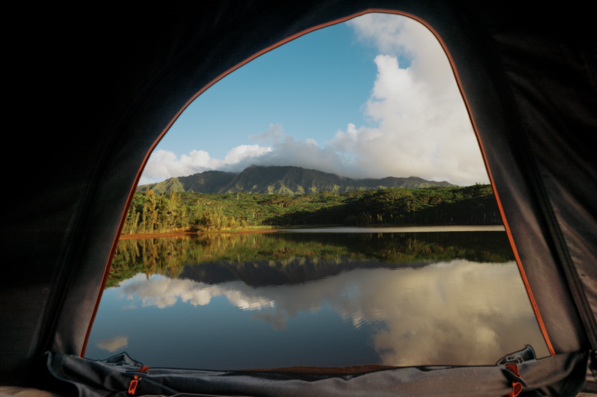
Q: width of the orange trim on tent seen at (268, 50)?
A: Approx. 111.9 centimetres
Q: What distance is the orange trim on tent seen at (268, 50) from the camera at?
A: Approx. 85.7 centimetres
